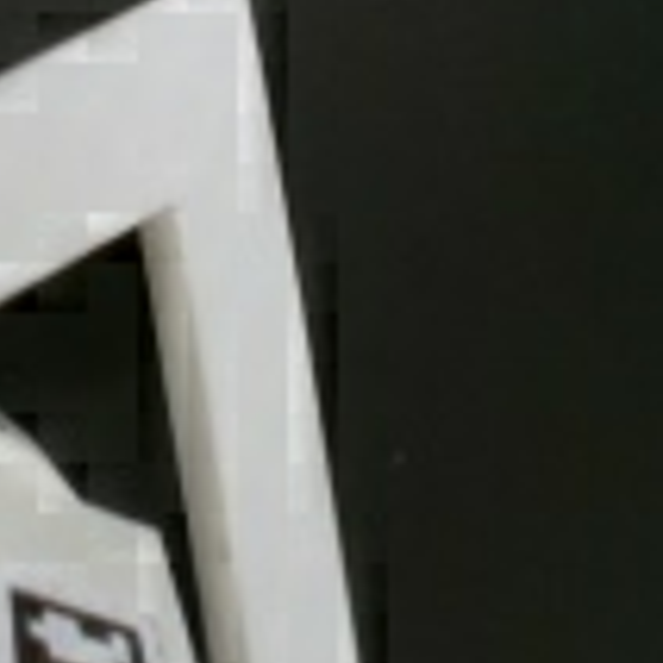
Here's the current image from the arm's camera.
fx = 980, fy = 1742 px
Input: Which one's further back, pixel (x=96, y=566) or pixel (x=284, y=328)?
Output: pixel (x=284, y=328)
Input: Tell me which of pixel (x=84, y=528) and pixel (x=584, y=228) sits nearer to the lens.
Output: pixel (x=84, y=528)
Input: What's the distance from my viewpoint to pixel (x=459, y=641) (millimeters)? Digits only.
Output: 233
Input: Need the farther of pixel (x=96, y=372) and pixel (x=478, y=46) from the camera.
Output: pixel (x=478, y=46)
